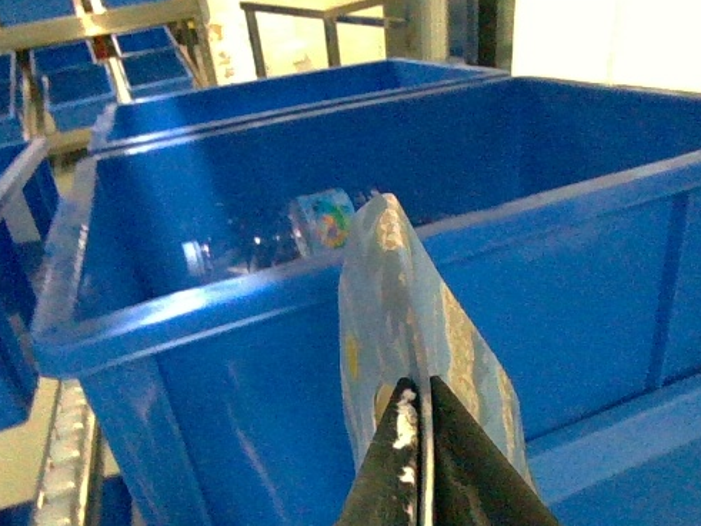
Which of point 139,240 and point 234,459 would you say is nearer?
point 234,459

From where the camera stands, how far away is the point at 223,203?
0.580m

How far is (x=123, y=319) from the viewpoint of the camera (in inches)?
8.87

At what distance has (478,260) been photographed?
27.9 cm

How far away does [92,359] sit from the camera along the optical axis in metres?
0.216

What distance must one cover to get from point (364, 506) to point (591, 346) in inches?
12.02

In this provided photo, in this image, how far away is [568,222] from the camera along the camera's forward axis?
0.929 feet

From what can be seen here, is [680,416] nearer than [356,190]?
Yes

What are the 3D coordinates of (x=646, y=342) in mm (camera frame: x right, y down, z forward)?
(187, 50, 356)

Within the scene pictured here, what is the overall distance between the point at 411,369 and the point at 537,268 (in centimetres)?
21.8

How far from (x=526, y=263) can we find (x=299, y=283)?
0.124 metres

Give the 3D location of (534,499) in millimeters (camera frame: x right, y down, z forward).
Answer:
(23, 29, 69)

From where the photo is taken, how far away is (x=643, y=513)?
1.067 feet

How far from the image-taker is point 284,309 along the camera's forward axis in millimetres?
239

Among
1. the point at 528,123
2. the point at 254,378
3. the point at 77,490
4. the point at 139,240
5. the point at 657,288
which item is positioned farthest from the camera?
the point at 528,123

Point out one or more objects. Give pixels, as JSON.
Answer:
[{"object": "deep blue bin", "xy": [323, 345]}]

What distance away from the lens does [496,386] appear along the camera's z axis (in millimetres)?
153
